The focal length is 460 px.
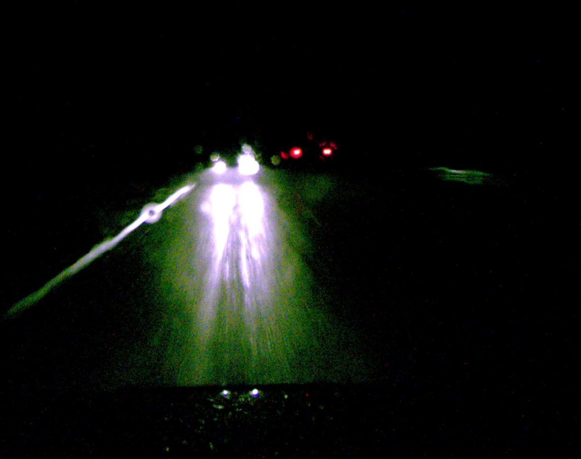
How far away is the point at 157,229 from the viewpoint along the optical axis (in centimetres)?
1000

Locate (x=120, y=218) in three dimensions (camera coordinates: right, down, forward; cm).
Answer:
(-377, -20, 1010)

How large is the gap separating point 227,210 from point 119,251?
16.1 ft

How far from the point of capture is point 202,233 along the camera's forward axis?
9.44m

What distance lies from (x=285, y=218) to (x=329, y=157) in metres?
12.6

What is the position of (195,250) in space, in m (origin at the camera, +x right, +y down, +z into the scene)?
(-1.59, 0.37, 7.88)

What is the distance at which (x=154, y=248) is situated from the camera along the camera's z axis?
800 cm

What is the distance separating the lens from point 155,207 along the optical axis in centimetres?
1273

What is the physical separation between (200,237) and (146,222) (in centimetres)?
233

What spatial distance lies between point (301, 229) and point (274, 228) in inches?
21.1

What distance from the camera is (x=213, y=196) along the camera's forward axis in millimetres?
16823

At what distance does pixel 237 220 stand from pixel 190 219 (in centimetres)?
133

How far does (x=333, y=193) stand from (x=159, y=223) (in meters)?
7.18

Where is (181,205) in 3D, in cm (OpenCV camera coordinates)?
(-333, -70, 1418)

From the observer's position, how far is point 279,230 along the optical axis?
31.1 ft

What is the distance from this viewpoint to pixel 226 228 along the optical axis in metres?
9.90

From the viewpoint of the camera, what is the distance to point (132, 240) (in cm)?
876

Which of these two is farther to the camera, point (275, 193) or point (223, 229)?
point (275, 193)

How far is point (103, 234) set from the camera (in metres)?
7.98
